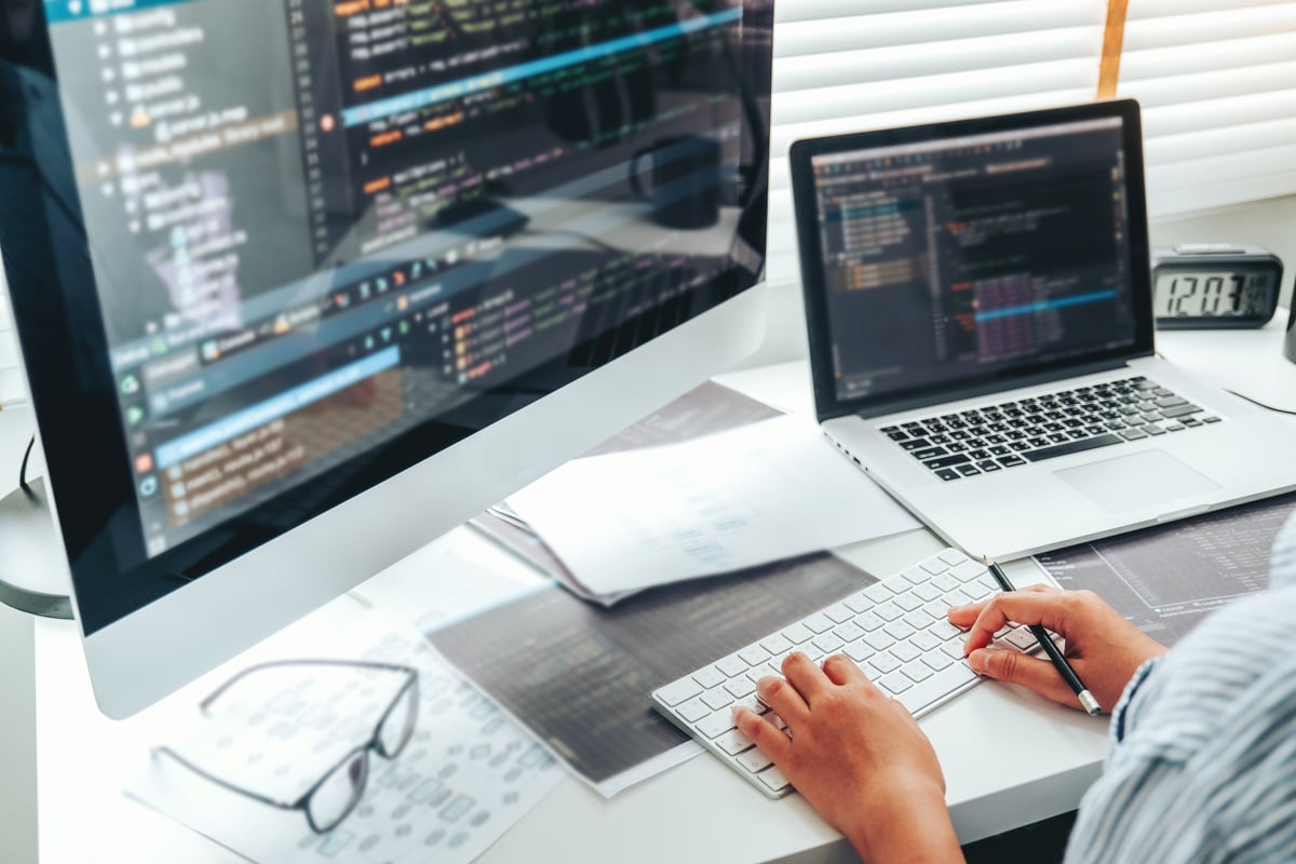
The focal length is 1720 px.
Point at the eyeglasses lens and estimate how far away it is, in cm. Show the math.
Location: (338, 792)
Endpoints: (315, 829), (367, 752)
Span in the image = sqrt((367 - 315)^2 + (829 - 752)^2) = 93 px
Physical span ≈ 5.3 cm
Depth = focal length * physical span / span in the image = 1720 * 5.3 / 93 = 98.0 cm
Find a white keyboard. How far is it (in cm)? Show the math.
Location: (856, 632)
Endpoints: (678, 726), (997, 589)
Span in the image = sqrt((997 - 678)^2 + (726 - 589)^2) = 347 px
Physical span ≈ 22.0 cm
Depth = focal length * physical span / span in the image = 1720 * 22.0 / 347 = 109.0 cm
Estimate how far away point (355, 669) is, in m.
1.081
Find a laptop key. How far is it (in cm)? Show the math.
Location: (1071, 447)
Endpoints: (1023, 455), (1141, 433)
Span in the image = sqrt((1141 - 1023)^2 + (455 - 433)^2) = 120 px
Physical span ≈ 9.2 cm
Depth = focal length * physical span / span in the image = 1720 * 9.2 / 120 = 131.9 cm
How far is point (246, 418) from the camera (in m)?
0.912
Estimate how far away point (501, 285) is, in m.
1.037
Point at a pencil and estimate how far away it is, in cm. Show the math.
Location: (1050, 648)
Endpoints: (985, 556), (1095, 714)
Span in the image = sqrt((1095 - 985)^2 + (714 - 556)^2) = 193 px
Physical span ≈ 11.8 cm
Depth = focal length * physical span / span in the image = 1720 * 11.8 / 193 = 105.2 cm
